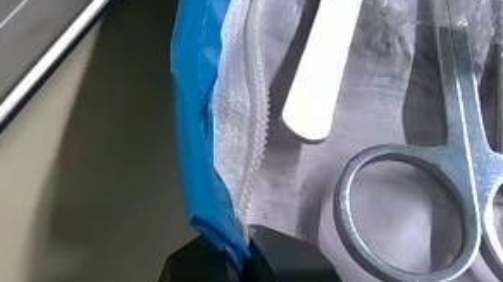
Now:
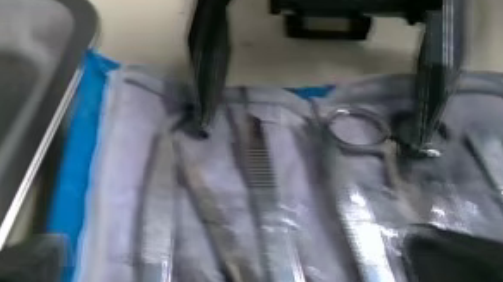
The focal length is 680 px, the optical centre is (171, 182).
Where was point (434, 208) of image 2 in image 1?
out of view
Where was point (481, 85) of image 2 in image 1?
out of view
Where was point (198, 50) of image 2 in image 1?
out of view
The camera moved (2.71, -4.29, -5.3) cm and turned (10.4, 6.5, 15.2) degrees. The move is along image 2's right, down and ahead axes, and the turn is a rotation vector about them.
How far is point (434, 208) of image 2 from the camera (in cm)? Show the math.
In image 1: out of view, so can't triangulate
Estimated depth ≈ 21.3 cm
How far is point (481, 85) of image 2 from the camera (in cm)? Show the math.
In image 1: out of view, so can't triangulate
Estimated depth ≈ 26.0 cm
